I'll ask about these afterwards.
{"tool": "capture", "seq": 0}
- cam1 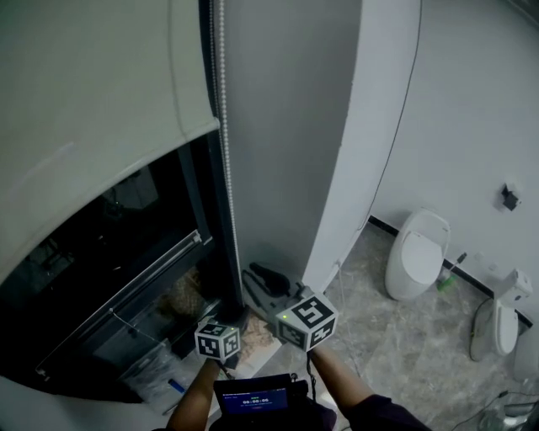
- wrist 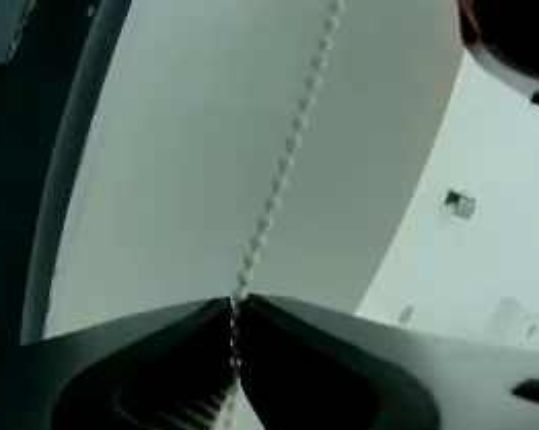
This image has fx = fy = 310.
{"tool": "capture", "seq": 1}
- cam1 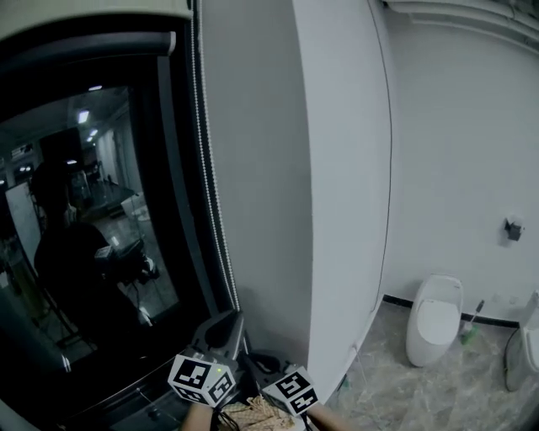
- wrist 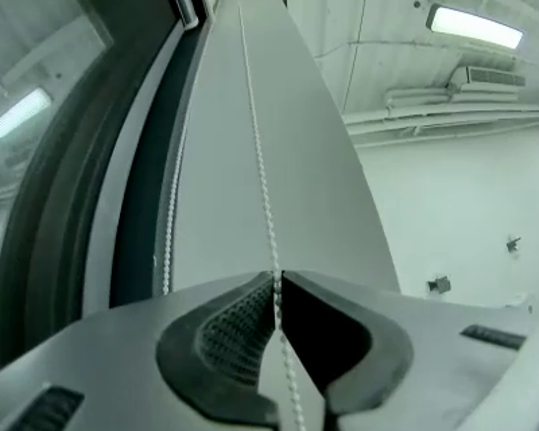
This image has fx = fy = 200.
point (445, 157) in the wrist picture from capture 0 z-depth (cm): 177.6
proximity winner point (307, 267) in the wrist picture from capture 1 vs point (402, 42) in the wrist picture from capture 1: point (307, 267) in the wrist picture from capture 1
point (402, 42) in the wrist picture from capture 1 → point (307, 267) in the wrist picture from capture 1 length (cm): 202.3
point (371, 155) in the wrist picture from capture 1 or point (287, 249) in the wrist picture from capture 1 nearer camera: point (287, 249) in the wrist picture from capture 1
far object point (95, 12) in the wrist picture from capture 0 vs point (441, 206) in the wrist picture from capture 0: point (441, 206) in the wrist picture from capture 0
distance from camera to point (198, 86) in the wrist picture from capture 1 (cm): 31.2
